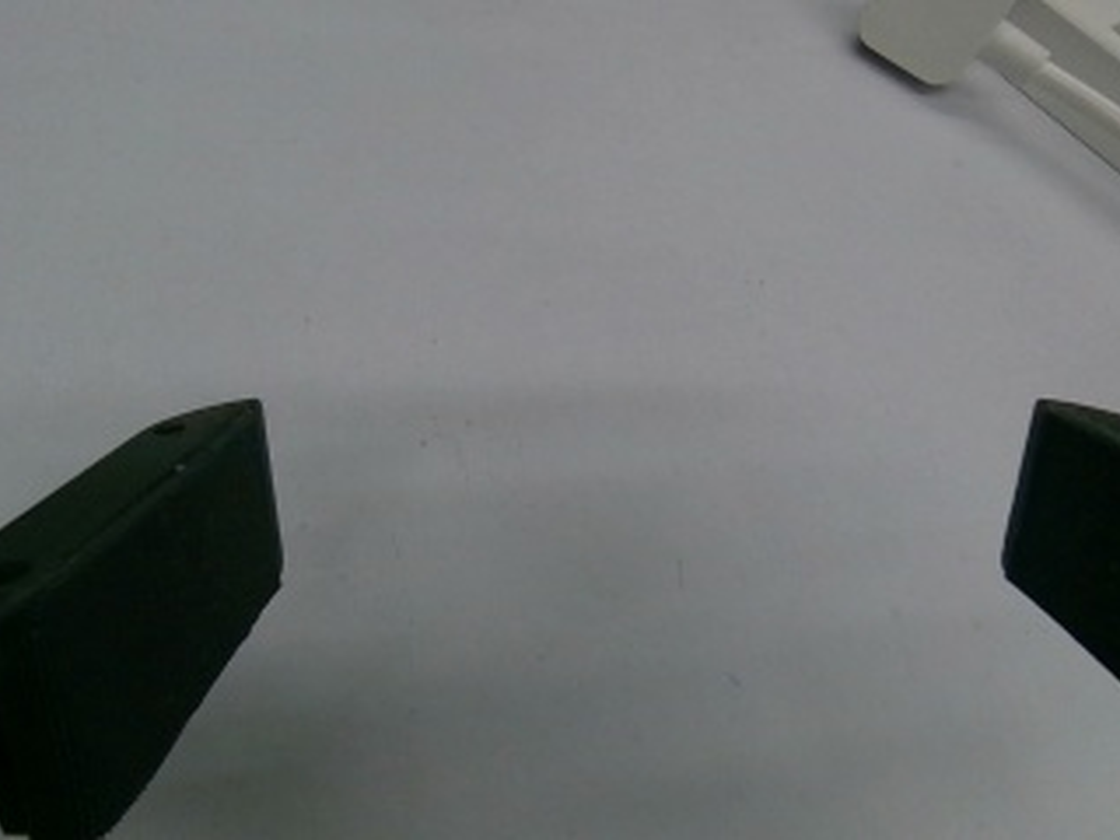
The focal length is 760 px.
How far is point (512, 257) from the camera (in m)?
0.163
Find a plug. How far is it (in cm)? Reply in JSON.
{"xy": [929, 36], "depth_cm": 22.4}
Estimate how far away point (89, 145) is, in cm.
15.2
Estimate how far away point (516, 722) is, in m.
0.116
